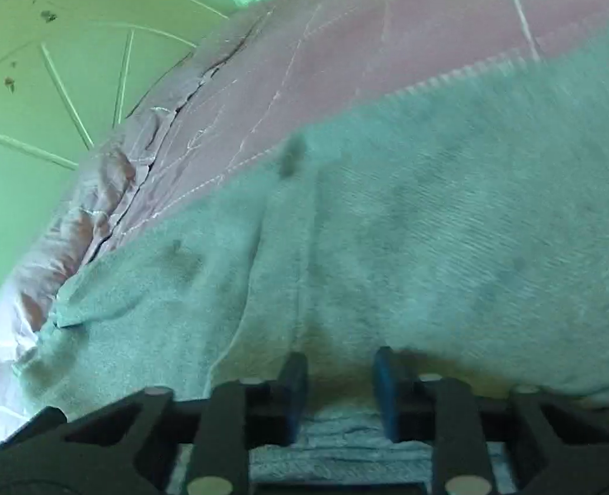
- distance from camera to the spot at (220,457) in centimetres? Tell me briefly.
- 6.7 centimetres from the camera.
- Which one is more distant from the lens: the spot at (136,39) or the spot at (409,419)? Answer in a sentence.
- The farther one is the spot at (136,39).
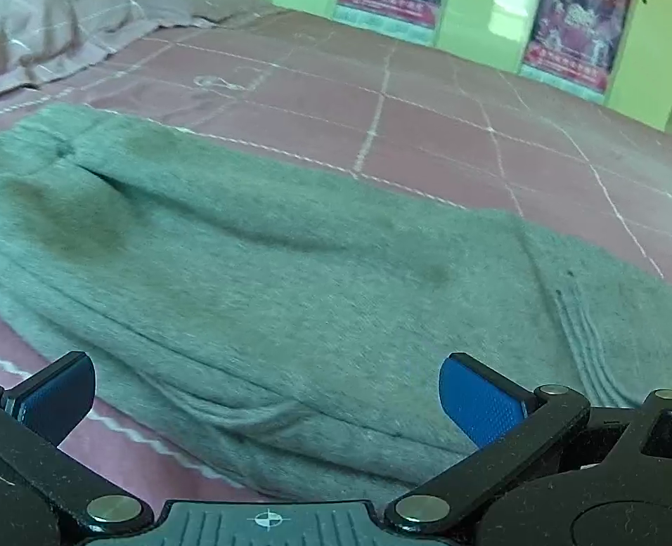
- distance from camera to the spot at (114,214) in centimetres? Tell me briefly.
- 22.7 centimetres from the camera.
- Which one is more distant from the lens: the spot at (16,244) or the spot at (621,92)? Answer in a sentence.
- The farther one is the spot at (621,92).
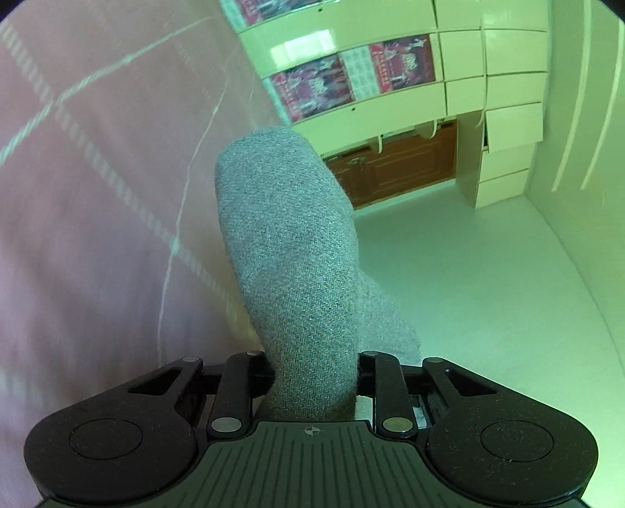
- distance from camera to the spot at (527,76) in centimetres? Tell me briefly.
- 146.5 centimetres from the camera.
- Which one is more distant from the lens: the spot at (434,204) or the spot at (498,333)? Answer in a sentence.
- The farther one is the spot at (434,204).
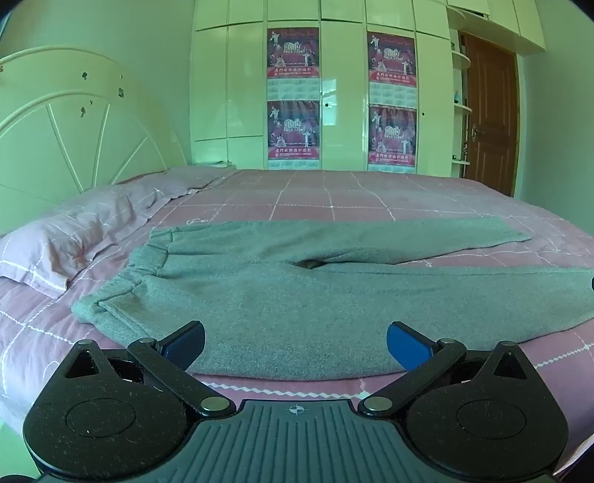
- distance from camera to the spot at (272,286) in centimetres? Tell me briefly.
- 35.3 centimetres from the camera.
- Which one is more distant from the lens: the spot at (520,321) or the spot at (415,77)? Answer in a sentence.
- The farther one is the spot at (415,77).
